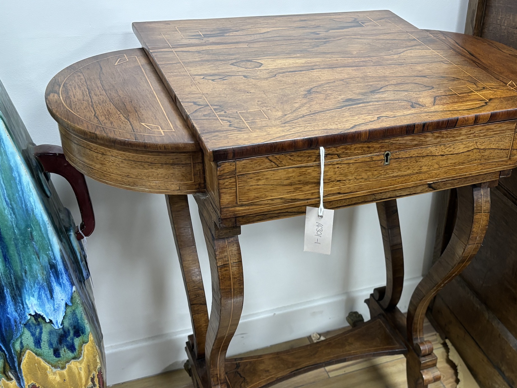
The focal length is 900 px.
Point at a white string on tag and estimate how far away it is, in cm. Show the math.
Position in the image: (318, 221)
Endpoints: (317, 252), (322, 147)
Size in the image = √((322 - 317)² + (252 - 147)²) = 105 px
Physical size ≈ 14.7 cm
Depth = focal length × physical size / size in the image = 900 × 14.7 / 105 = 126.0 cm
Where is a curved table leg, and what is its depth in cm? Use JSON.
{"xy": [217, 360], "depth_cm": 145.9}
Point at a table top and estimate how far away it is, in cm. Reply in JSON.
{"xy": [320, 80], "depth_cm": 129.0}
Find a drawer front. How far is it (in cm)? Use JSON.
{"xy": [367, 168], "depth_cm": 122.9}
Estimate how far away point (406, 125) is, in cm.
119.5
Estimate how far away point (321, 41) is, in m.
1.420
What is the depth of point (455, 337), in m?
1.942
